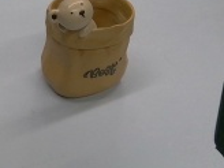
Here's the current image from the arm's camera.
Input: How much is the distance from point column 187, row 73 to the small tan cup seen at column 86, row 44? Roughly is fine. Spell it out.
Output: Five inches
Input: Who's closer to the camera, point column 167, row 55 or the small tan cup seen at column 86, row 44?
Output: The small tan cup seen at column 86, row 44
Input: Is it the case that point column 166, row 84 lies farther from the camera than point column 194, row 51?
Output: No
Input: What's the distance from my viewpoint to point column 104, row 70? Roughly is fine. Spell it out.
Output: Eleven inches
Input: What's the depth to point column 141, row 144? Roughly is fine. Spell it out.
Output: Ten inches
Input: When you look at this photo, can you tell me which of the two, point column 187, row 73 or point column 134, row 112, is positioned farther away from the camera that took it?
Output: Point column 187, row 73
